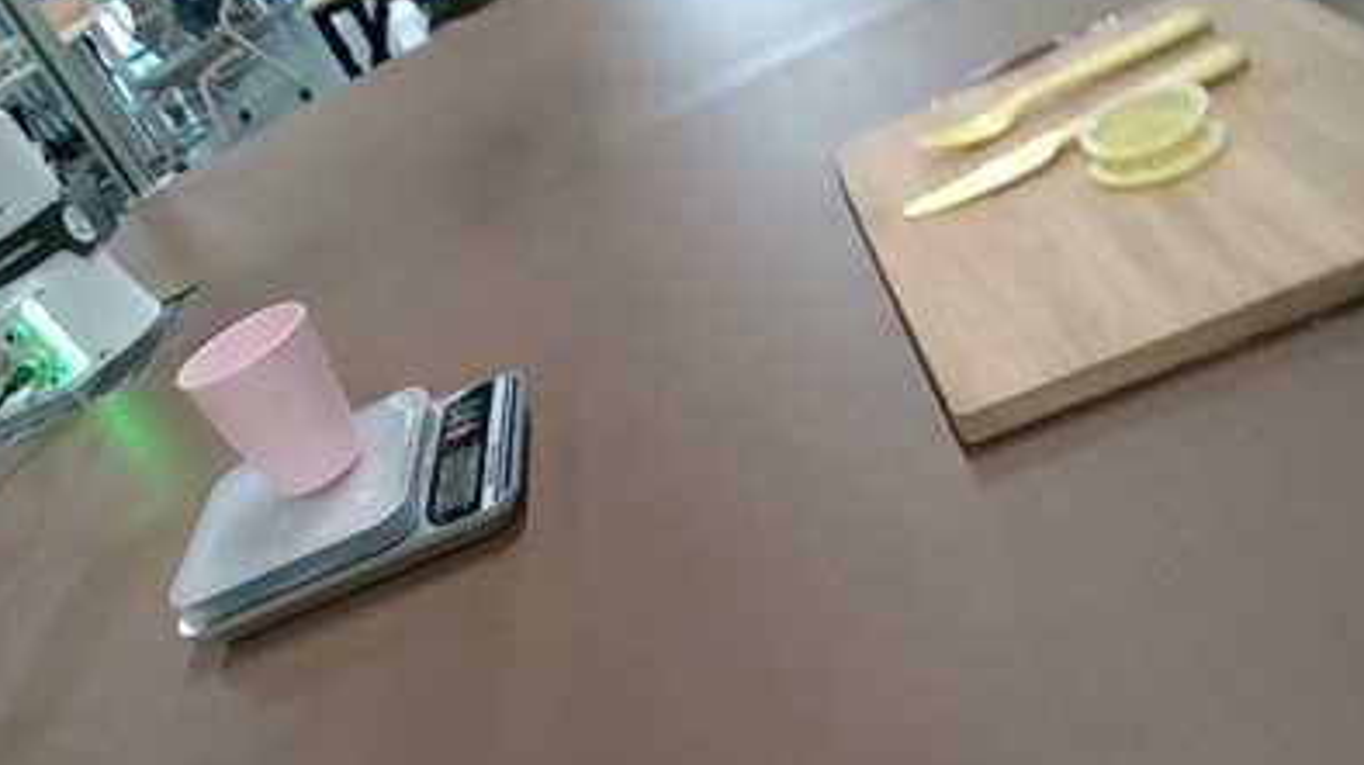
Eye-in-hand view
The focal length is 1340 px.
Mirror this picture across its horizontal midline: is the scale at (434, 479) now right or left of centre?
left
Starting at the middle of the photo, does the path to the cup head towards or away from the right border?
away from
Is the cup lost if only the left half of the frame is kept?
no
